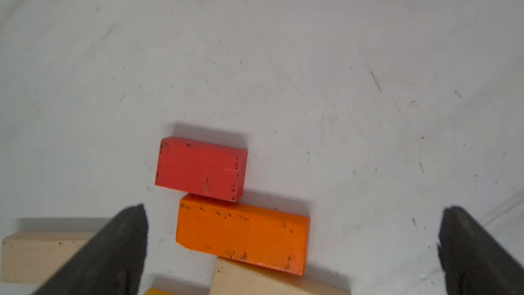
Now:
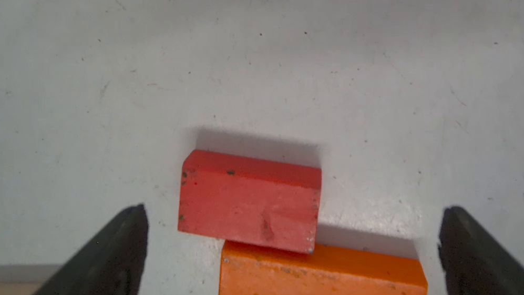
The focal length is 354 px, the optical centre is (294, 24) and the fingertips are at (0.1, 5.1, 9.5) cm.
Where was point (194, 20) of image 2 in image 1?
[177, 55]
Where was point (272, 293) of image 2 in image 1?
[209, 230]
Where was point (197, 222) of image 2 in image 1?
[167, 180]
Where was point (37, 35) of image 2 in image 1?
[89, 65]
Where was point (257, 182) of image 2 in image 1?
[207, 156]
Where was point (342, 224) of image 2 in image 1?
[261, 189]
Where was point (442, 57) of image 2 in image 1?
[319, 76]
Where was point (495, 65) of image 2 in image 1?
[351, 82]
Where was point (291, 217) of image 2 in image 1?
[223, 176]
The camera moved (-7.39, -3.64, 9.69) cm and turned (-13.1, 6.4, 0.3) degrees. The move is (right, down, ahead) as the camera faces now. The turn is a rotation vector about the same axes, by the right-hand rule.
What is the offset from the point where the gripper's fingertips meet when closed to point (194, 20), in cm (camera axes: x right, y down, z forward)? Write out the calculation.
In image 1: (177, 55)
Lens distortion: small
Corrected for the turn = (177, 55) rotated by (13.1, -6.4, -0.3) degrees = (130, -26)
Shift in x = 130 - 194 = -64 px
Pixels from centre = 130 - 294 = -164 px
Depth = (focal length * move right - pixels from centre * move ahead) / shift = (354 * (-7.39) - (-164) * 9.69) / (-64) = (-2616.06 - (-1589.16)) / (-64) = -1026.9 / (-64) = 16.0 cm
Right of the camera = (x - centre x) * depth / focal length = (194 - 294) * 16.0 / 354 = -4.5 cm
Down from the camera = (y - centre y) * depth / focal length = (20 - 24) * 16.0 / 354 = -0.2 cm
From the fingertips = (right, down, depth) - fingertips = (-4.5, -0.2, 16.0) - (0.1, 5.1, 9.5) = (-4.6, -5.3, 6.5) cm
Between the fingers? no
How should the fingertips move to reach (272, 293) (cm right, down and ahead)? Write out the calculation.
In image 1: (209, 230)
Lens distortion: small
Corrected for the turn = (209, 230) rotated by (13.1, -6.4, -0.3) degrees = (177, 138)
Shift in y = 138 - 293 = -155 px
Pixels from centre = 138 - 24 = 114 px
Depth = (focal length * move down - pixels from centre * move ahead) / shift = (354 * (-3.64) - 114 * 9.69) / (-155) = (-1288.56 - 1104.66) / (-155) = -2393.22 / (-155) = 15.4 cm
Right of the camera ≈ -0.9 cm
Down from the camera ≈ 10.9 cm
From the fingertips = (right, down, depth) - fingertips = (-0.9, 10.9, 15.4) - (0.1, 5.1, 9.5) = (-1.0, 5.8, 5.9) cm
Between the fingers? no
